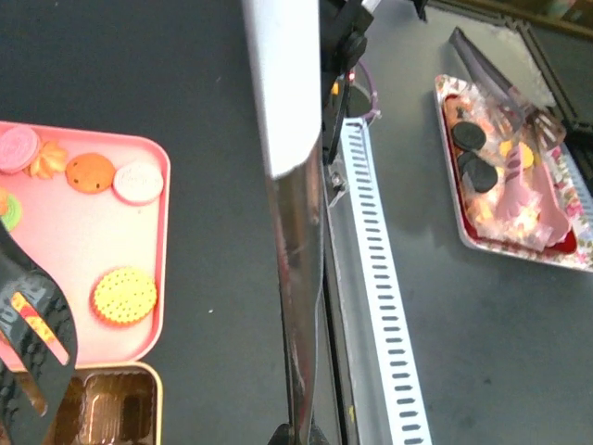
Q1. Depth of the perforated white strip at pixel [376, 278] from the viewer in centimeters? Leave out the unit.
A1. 41.9

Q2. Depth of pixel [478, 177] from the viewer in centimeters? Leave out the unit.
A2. 48.6

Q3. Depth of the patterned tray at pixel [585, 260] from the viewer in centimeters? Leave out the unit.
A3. 51.1

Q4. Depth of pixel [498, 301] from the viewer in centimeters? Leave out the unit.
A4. 45.2

